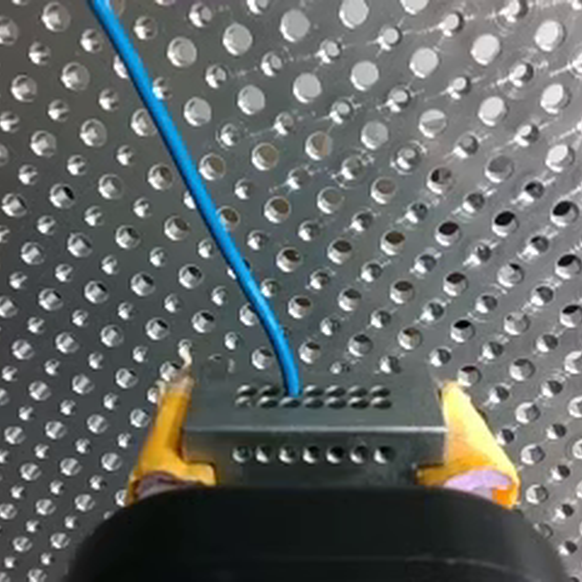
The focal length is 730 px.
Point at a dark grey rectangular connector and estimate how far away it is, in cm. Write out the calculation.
Location: (345, 435)
Edge pixels: (188, 421), (444, 437)
Size in pixels = sqrt((444 - 188)**2 + (437 - 421)**2) = 256 px
Actual size ~ 4.1 cm
Distance = focal length * actual size / size in pixels = 730 * 4.1 / 256 = 11.7 cm
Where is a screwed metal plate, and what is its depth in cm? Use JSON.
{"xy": [510, 173], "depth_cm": 25.5}
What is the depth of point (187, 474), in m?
0.12
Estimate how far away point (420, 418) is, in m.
0.12
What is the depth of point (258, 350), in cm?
29.6
